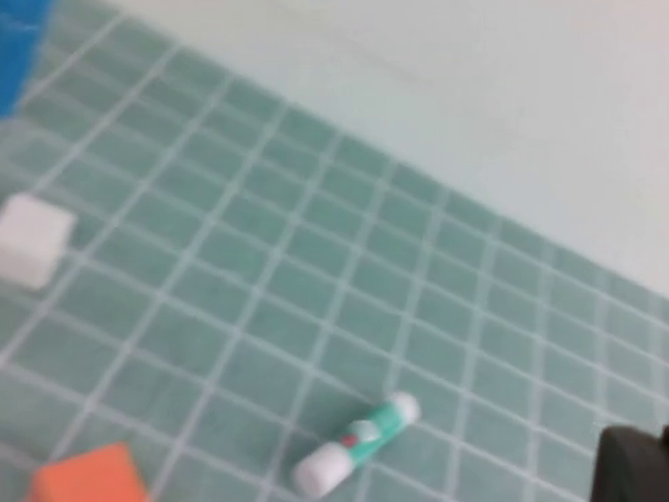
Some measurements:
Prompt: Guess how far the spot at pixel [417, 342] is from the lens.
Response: Approximately 557 mm.

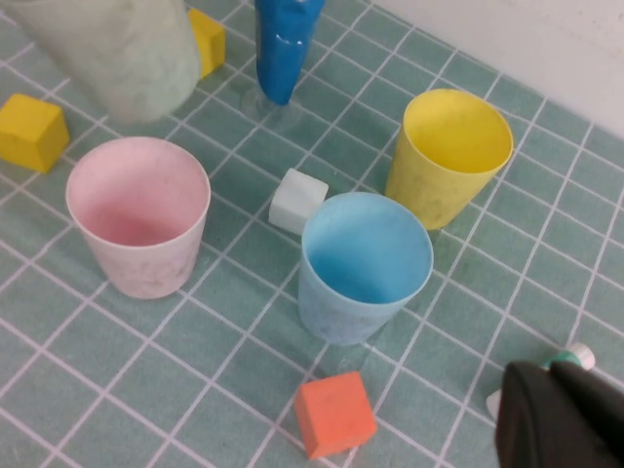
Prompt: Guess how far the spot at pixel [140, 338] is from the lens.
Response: Approximately 400 mm.

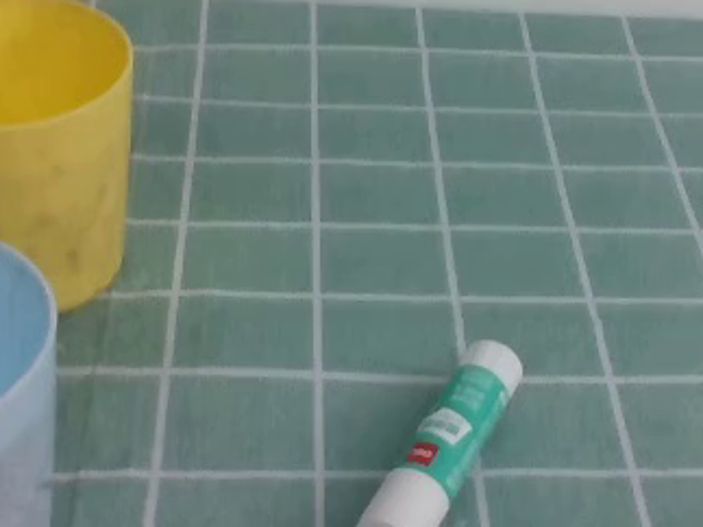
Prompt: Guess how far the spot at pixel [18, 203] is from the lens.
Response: Approximately 422 mm.

